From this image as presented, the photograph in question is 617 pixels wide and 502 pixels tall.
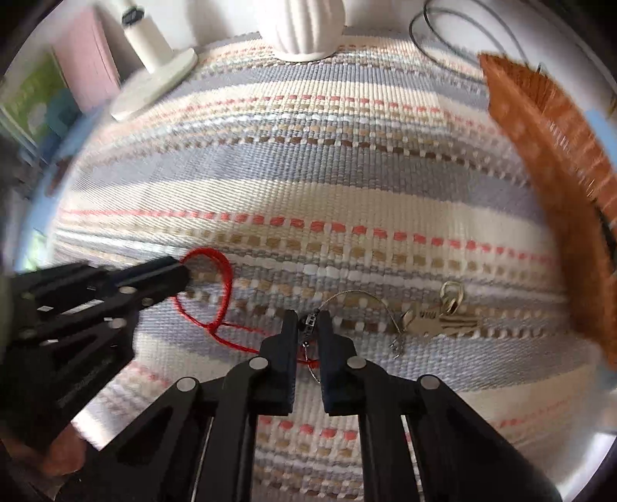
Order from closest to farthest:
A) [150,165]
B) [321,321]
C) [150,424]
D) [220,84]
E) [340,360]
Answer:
[150,424]
[340,360]
[321,321]
[150,165]
[220,84]

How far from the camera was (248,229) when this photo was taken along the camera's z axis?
15.4 centimetres

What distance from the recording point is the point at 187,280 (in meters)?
0.129

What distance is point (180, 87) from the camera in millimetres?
217

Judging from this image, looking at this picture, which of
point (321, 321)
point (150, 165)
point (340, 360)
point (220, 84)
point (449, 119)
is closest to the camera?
point (340, 360)

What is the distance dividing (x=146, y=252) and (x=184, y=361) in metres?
0.091

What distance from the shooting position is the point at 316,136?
0.168 metres

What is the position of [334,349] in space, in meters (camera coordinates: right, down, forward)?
(0.011, 0.037, 0.091)

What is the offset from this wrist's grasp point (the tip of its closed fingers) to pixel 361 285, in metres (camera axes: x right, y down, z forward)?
(0.030, -0.020, 0.008)

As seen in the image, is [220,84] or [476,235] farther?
[220,84]

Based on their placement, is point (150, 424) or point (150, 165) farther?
point (150, 165)

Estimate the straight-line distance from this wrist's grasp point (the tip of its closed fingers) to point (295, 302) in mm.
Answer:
16

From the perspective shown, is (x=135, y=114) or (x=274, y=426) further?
(x=135, y=114)

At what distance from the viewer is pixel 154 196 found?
0.173 metres

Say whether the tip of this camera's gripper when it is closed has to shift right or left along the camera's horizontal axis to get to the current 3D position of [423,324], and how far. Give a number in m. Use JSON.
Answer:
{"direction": "right", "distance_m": 0.068}

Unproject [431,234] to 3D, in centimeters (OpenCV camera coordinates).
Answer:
(8.0, -1.5, 13.9)

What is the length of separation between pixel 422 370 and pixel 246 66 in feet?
1.118

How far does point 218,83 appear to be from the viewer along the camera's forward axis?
0.206 m

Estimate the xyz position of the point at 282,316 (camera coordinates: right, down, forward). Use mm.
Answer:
(-15, 35, 137)

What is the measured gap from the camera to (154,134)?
0.649 feet

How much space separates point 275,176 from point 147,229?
0.379ft

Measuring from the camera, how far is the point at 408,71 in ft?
0.601

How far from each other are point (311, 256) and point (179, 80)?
0.290 meters

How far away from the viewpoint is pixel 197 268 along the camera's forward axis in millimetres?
151

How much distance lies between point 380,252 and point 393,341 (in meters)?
0.054

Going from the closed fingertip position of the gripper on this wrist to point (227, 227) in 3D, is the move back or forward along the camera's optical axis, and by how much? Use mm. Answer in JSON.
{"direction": "forward", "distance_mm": 26}

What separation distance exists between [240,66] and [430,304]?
316 mm
